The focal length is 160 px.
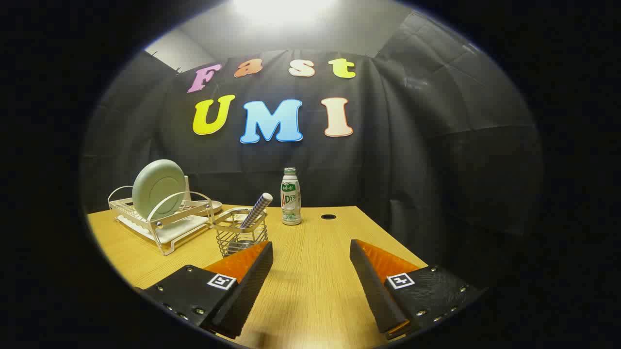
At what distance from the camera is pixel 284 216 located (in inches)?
19.18

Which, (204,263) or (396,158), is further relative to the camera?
(396,158)

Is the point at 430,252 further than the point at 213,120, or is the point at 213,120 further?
the point at 213,120

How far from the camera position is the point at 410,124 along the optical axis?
2.282 feet

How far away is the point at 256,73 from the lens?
83.3 centimetres

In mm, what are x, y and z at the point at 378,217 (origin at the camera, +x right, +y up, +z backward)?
(384, -259, -890)

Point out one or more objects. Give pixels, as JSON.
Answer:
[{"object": "plate", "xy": [159, 187]}, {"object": "rack", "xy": [162, 220]}]

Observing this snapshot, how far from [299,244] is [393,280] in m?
0.31

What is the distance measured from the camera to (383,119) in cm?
87.2

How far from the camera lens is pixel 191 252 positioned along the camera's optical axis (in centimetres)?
23.1

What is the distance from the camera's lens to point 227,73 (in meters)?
0.81

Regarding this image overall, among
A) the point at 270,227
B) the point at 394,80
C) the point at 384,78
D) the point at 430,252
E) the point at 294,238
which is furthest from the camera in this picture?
the point at 384,78

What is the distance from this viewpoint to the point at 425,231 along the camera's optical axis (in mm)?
579

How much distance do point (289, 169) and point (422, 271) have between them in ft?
1.53

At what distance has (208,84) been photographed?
790 millimetres

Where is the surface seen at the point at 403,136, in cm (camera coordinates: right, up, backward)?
(49.0, 28.1, -75.2)

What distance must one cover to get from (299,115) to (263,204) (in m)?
0.84

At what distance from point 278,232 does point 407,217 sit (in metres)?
0.65
